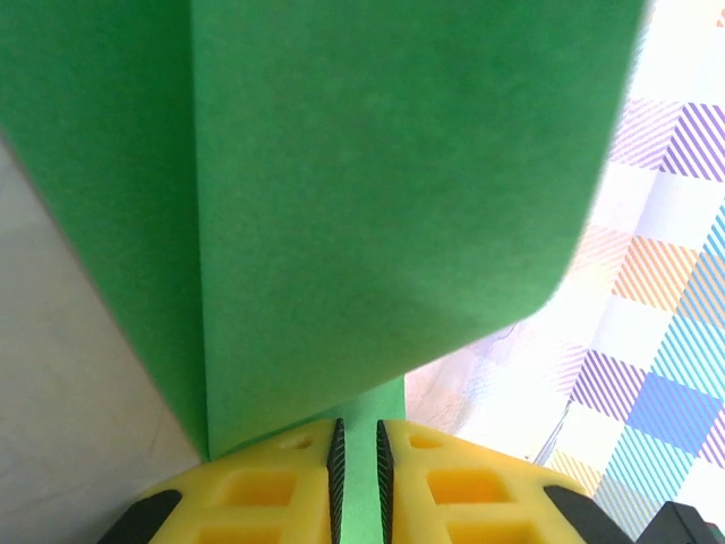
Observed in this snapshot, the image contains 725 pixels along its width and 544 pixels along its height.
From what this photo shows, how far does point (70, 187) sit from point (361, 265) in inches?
1.39

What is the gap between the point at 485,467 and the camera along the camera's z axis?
6.9 cm

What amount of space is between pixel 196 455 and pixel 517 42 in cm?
7.2

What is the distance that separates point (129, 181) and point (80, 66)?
0.011 metres

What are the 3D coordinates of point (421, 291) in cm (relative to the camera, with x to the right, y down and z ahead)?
(1.0, 0.3, 6.5)

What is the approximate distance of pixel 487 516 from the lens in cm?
5.8

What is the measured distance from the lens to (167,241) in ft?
0.172

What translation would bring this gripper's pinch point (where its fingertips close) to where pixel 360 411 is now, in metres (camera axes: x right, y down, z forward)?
(0.000, -0.005, 0.003)

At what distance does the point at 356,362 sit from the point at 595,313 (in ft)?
1.651

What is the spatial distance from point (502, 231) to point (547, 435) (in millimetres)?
571

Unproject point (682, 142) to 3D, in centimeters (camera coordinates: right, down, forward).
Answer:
(40.2, -16.2, 54.1)

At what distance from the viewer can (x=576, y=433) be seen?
0.656m

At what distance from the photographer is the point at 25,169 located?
39 millimetres

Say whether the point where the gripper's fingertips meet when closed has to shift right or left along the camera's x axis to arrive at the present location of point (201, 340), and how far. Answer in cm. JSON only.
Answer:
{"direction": "left", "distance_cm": 2.2}

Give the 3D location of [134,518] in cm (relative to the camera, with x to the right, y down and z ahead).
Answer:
(-2.9, 3.2, 5.7)

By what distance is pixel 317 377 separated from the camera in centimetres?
7.2

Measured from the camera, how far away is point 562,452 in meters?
0.671

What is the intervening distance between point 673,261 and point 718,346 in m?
0.116

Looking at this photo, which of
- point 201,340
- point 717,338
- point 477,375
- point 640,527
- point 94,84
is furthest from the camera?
point 640,527

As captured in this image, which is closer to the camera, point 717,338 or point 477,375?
point 477,375

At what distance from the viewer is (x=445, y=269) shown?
6.4 centimetres

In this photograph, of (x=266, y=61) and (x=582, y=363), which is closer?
(x=266, y=61)

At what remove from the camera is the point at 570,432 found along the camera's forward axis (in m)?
0.660

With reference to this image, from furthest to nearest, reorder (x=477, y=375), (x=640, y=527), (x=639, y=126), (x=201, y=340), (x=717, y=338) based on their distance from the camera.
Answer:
(x=640, y=527) > (x=717, y=338) > (x=639, y=126) > (x=477, y=375) > (x=201, y=340)

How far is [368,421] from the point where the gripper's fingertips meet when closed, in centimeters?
0.7

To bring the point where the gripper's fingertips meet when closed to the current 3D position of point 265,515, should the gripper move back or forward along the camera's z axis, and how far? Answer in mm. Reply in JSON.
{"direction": "back", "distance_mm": 35}

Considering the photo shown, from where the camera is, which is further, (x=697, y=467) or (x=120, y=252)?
(x=697, y=467)
